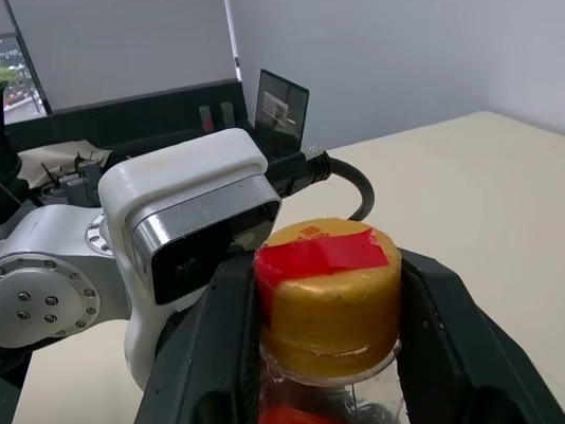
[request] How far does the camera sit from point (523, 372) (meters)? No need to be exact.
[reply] It's 0.06 meters away.
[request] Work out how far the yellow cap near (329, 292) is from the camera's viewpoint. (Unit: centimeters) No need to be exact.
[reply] It's about 7 centimeters away.
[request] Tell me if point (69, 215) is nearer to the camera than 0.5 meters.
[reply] yes
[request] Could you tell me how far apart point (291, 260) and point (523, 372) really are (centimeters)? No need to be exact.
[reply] ~4 centimeters
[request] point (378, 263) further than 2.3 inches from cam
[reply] yes
